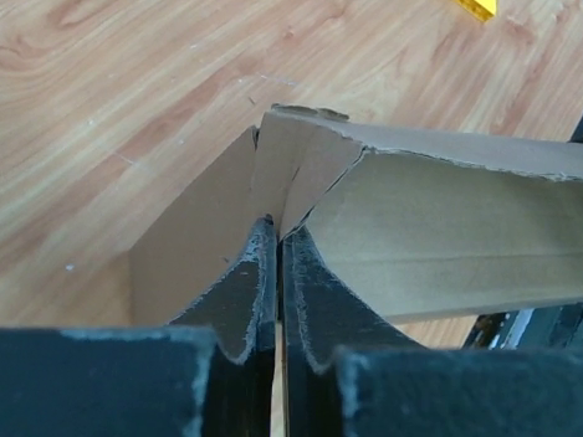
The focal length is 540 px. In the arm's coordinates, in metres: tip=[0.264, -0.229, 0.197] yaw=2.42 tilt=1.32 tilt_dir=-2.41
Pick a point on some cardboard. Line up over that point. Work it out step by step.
Cardboard: at (468, 224)
Spot straight below the gripper: (280, 229)
Gap right in the image ≈ 0.073 m
Gap up in the image ≈ 0.012 m
Image right, in the arm's axes = (cos(yaw), sin(yaw)) = (cos(2.42), sin(2.42)) = (-0.751, 0.661)
Image up, in the arm's axes = (-sin(yaw), cos(yaw)) = (-0.661, -0.751)
Move = gap right × image right + gap up × image up = 0.073 × (-0.751, 0.661) + 0.012 × (-0.661, -0.751) = (-0.063, 0.039) m
New position = tip + move = (0.264, -0.229) + (-0.063, 0.039) = (0.201, -0.190) m
Length of the move = √((-0.063)² + 0.039²) = 0.074 m
Lined up to begin with (within 0.02 m)? 0.074 ≥ 0.02, so no
